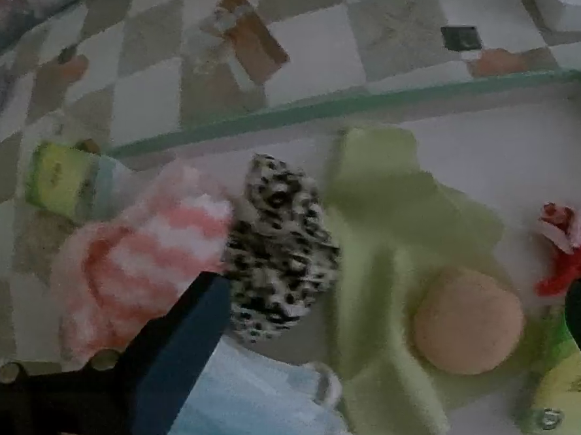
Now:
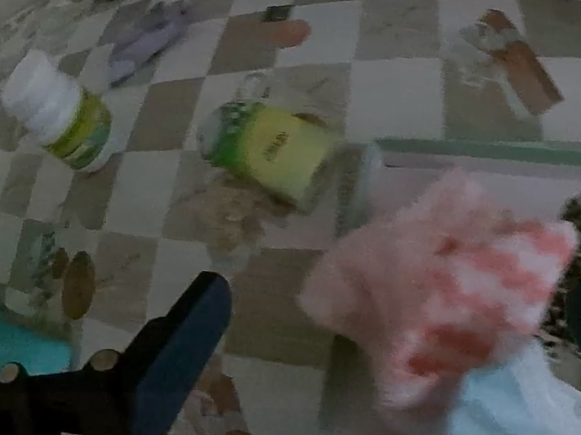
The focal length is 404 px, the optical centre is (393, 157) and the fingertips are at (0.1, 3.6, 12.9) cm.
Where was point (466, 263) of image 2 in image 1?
[124, 248]
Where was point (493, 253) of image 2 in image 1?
[140, 235]
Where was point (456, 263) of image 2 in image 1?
[116, 250]
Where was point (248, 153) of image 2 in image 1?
[40, 188]
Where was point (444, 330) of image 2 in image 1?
[136, 311]
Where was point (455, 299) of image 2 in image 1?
[128, 282]
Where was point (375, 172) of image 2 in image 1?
[119, 179]
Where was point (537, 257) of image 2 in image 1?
[175, 233]
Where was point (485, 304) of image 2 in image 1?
[155, 283]
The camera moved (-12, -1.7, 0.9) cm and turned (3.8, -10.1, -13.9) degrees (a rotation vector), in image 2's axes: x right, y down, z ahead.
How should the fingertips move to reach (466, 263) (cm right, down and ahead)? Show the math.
In image 1: (124, 248)
Lens distortion: too large to triangulate
Depth ~ 14.3 cm
Right of the camera ~ 2.7 cm
Down from the camera ~ 3.9 cm
Offset = (right, down, depth) - fingertips = (2.7, 3.9, 14.3) - (0.1, 3.6, 12.9) = (2.6, 0.3, 1.4) cm
Is that point where the fingertips would close? maybe
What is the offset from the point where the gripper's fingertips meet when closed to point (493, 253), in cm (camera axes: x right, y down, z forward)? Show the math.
In image 1: (140, 235)
Lens distortion: too large to triangulate
Depth ~ 14.4 cm
Right of the camera ~ 3.7 cm
Down from the camera ~ 3.6 cm
Offset = (right, down, depth) - fingertips = (3.7, 3.6, 14.4) - (0.1, 3.6, 12.9) = (3.6, 0.0, 1.5) cm
Is that point where the fingertips would close? maybe
